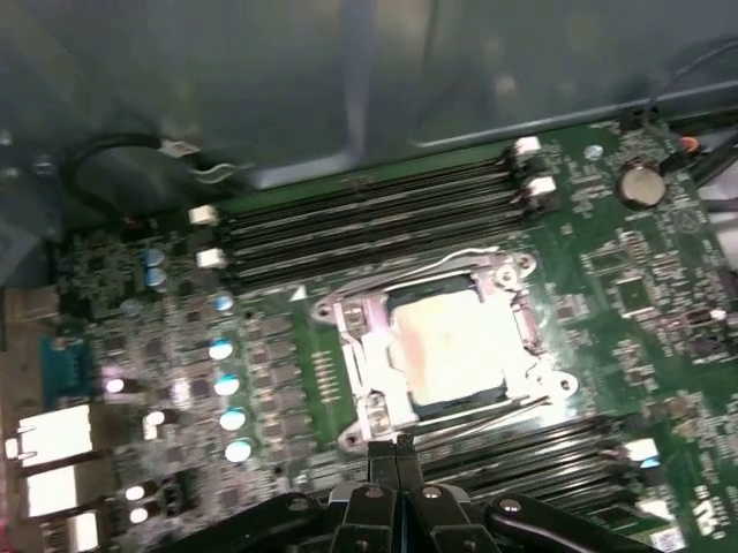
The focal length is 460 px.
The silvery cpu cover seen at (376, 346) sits 0.19 metres from the camera.
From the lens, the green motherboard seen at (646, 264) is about 0.21 metres away.
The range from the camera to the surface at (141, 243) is 0.21 metres.
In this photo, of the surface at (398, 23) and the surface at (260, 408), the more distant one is the surface at (260, 408).
